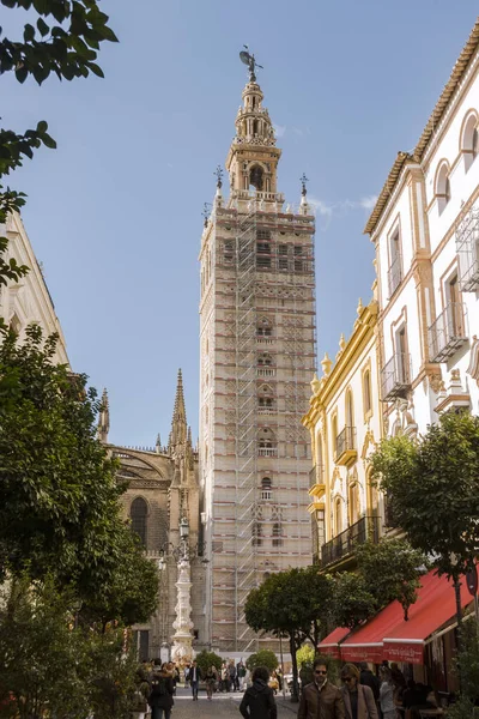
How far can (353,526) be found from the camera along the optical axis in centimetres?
2656

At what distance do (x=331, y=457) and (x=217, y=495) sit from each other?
29.0 m

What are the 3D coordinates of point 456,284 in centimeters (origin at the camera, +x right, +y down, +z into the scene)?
(468, -161, 1933)

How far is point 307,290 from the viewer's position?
223 feet

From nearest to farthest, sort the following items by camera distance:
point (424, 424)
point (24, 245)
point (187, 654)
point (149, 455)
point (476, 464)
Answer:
point (476, 464)
point (424, 424)
point (24, 245)
point (187, 654)
point (149, 455)

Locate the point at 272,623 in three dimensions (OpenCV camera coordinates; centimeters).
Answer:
(115, 924, 3144)

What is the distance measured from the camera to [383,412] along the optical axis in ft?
78.9

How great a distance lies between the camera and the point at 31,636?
10172mm

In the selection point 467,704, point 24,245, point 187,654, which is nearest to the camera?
point 467,704

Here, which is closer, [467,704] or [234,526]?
[467,704]

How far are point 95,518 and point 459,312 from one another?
8.77 meters

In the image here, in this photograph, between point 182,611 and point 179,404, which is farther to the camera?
point 179,404

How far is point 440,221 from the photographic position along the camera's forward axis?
2047cm

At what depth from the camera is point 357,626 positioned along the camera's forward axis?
21.8 metres

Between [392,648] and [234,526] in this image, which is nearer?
[392,648]

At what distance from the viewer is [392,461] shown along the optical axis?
1433cm

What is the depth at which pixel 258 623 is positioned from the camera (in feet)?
120

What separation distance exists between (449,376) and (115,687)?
9377 mm

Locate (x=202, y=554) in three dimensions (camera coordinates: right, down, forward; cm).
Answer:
(-259, 1378, 6359)

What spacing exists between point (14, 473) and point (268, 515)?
49.5 meters

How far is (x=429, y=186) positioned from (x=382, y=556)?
8739 millimetres

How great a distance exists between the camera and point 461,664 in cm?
1035

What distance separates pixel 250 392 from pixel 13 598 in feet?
174
